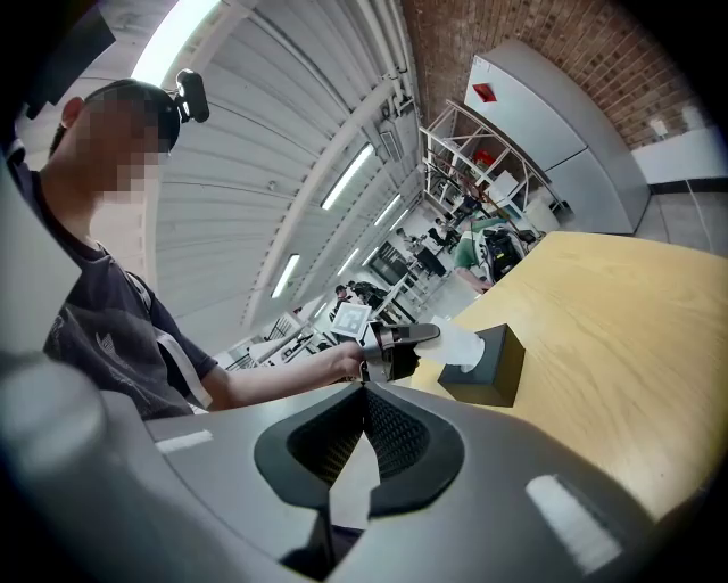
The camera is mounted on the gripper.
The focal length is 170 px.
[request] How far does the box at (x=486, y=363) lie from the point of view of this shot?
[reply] 0.21 m
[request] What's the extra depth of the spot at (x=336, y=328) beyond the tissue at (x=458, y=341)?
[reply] 0.04 m
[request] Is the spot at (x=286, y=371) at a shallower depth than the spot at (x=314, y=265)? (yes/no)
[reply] yes
